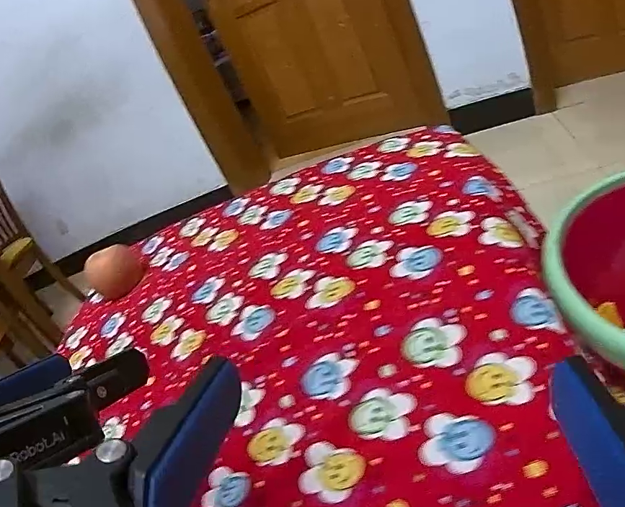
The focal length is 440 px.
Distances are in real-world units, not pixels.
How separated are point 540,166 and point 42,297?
8.915 ft

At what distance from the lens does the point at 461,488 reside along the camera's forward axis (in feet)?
0.631

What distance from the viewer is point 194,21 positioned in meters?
1.736

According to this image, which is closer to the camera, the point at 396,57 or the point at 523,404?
the point at 523,404

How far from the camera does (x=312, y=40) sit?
1747 mm

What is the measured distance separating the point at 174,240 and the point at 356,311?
1.148 feet

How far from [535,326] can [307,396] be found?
15.4 centimetres

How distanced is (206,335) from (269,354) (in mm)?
85

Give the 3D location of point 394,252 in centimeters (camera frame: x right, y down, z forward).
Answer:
(6.8, -0.1, 36.3)

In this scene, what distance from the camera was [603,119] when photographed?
1317 mm

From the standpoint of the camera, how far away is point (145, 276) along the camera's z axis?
554 mm

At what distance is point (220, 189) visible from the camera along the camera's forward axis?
1.959m

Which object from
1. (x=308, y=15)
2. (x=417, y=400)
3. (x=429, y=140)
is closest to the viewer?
(x=417, y=400)

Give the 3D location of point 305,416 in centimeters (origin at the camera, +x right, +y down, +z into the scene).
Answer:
(-0.7, 10.5, 27.4)

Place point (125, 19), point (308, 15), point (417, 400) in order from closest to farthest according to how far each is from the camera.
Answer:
point (417, 400) < point (125, 19) < point (308, 15)

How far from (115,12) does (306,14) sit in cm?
80.8

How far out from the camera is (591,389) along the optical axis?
0.274 feet

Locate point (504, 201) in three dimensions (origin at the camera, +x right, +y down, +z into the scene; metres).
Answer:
(0.172, -0.047, 0.371)

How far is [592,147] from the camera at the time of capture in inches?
48.34

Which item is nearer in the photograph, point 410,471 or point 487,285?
point 410,471

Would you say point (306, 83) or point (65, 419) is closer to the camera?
point (65, 419)

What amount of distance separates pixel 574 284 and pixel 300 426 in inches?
11.17

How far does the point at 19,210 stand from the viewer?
7.105 ft
